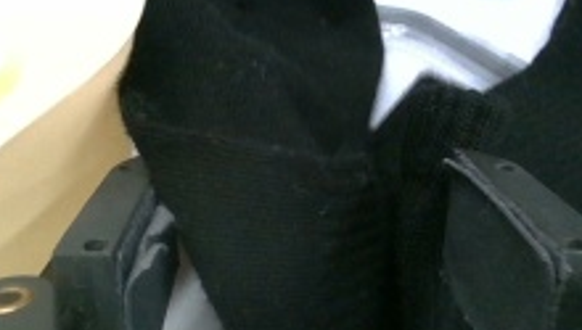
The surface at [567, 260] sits 7.1 cm from the camera.
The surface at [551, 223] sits 7.8 cm from the camera.
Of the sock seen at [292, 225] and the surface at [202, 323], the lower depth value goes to the sock seen at [292, 225].
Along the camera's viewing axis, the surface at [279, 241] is 9.0 cm out.
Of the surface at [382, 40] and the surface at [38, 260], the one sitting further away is the surface at [382, 40].
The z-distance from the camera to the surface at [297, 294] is 9.0 cm.
